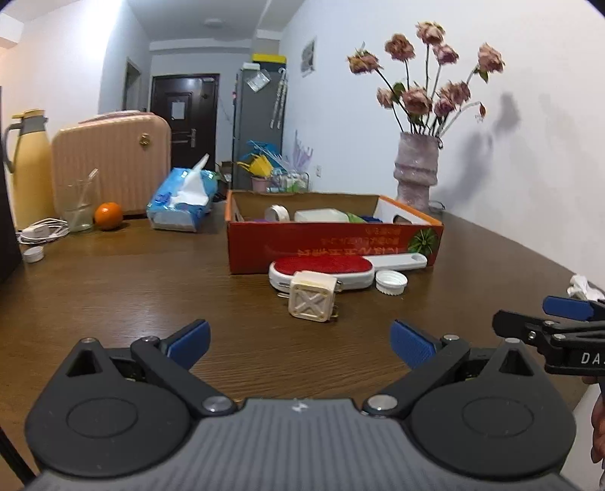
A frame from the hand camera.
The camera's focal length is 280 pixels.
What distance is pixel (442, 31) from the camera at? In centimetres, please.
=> 48.7 cm.
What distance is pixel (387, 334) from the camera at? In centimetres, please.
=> 26.4 cm.
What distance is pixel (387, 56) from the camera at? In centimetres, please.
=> 111.1 cm.
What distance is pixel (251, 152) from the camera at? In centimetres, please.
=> 292.5 cm.
